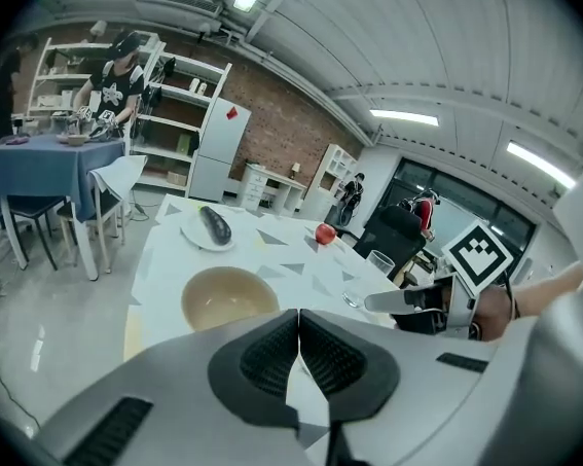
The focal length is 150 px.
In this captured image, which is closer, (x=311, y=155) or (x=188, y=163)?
(x=188, y=163)

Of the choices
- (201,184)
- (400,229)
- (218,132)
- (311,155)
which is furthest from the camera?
(311,155)

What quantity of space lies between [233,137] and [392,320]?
252.6 centimetres

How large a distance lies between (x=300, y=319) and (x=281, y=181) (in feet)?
9.259

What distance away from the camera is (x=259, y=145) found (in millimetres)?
2710

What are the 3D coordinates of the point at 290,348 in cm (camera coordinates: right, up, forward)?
(-0.1, -7.4, 8.6)

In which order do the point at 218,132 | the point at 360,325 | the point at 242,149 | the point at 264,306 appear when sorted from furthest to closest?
the point at 242,149
the point at 218,132
the point at 264,306
the point at 360,325

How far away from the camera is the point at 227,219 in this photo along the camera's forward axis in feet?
1.474

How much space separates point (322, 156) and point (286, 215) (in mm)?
1703

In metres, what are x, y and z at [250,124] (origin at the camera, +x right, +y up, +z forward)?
(-0.748, 1.940, 2.429)

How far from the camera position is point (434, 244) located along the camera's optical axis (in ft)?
8.862

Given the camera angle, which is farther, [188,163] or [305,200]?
[305,200]

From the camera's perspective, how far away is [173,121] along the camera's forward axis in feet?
4.800

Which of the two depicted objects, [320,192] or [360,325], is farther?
[320,192]

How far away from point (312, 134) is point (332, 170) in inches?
37.74

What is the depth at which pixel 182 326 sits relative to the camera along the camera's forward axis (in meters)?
0.152

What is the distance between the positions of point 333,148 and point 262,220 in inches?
135.35

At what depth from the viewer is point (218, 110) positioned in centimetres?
166.2

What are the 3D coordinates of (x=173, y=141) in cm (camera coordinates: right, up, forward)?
(-186.9, 143.9, 191.3)

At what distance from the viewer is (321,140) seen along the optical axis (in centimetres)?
321.0

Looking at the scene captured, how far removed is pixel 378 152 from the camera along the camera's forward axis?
353.8 cm

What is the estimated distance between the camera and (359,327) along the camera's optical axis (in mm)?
75

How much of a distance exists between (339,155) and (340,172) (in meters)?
0.433
